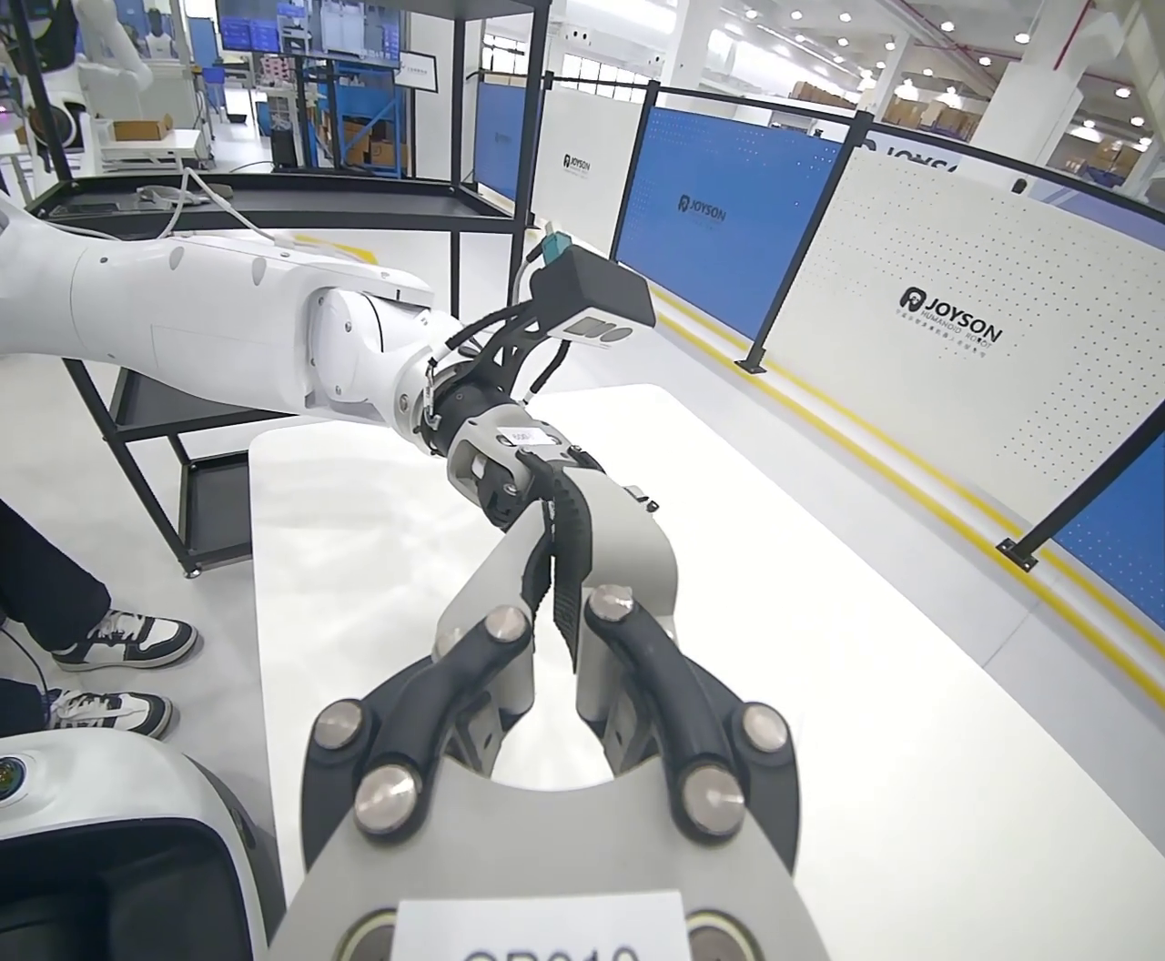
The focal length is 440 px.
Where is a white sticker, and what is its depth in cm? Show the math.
Position in the image: (604, 925)
Endpoints: (396, 925), (685, 925)
Apparent size = 685 − 396 = 289 px
Physical size ≈ 3.5 cm
Distance from the camera = focal length × physical size / apparent size = 440 × 3.5 / 289 = 5.3 cm
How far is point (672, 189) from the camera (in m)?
2.249
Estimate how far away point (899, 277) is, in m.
1.548
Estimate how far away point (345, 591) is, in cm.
36.1
